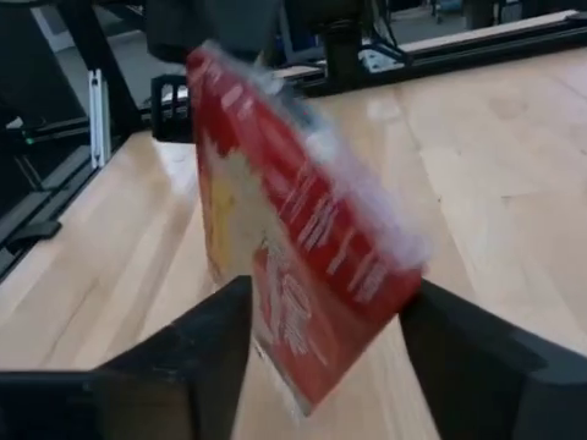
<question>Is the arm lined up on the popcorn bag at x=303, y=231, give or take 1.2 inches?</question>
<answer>Yes.</answer>
